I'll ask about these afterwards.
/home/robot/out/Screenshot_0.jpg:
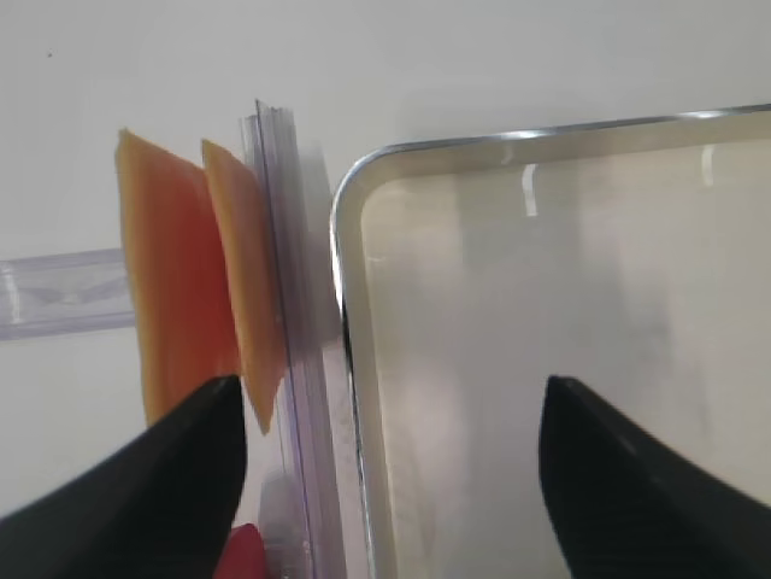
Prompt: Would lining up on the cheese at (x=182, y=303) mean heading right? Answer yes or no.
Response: no

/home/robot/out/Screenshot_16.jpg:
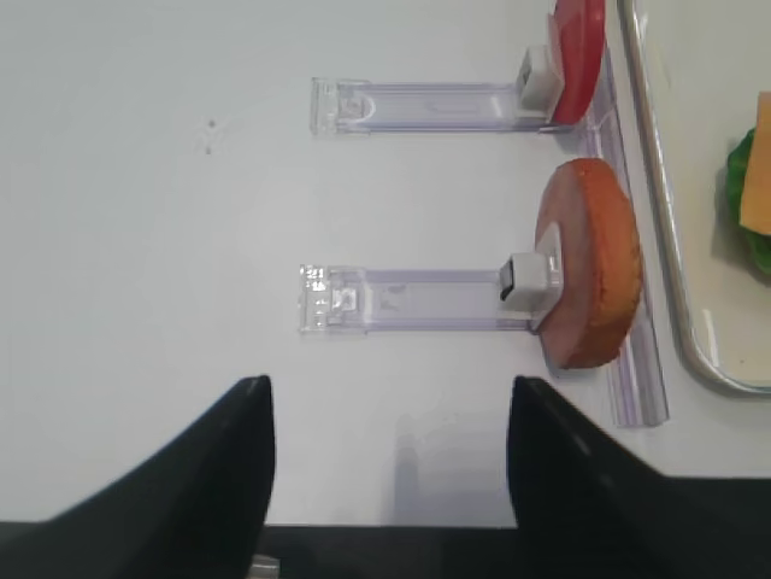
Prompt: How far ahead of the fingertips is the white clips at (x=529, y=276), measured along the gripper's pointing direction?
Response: approx. 15.1 centimeters

